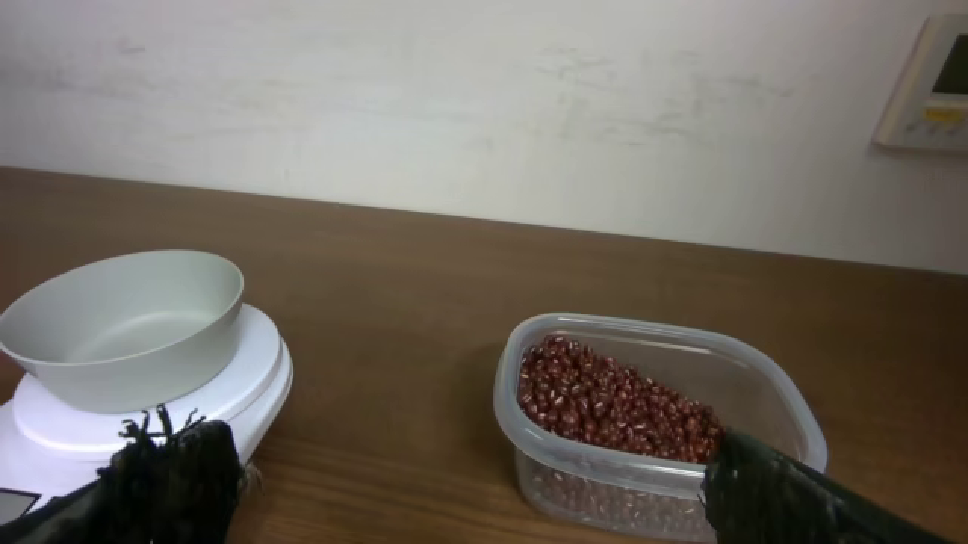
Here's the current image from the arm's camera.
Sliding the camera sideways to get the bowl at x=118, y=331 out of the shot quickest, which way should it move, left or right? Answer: right
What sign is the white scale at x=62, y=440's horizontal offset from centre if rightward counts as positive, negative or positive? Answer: negative
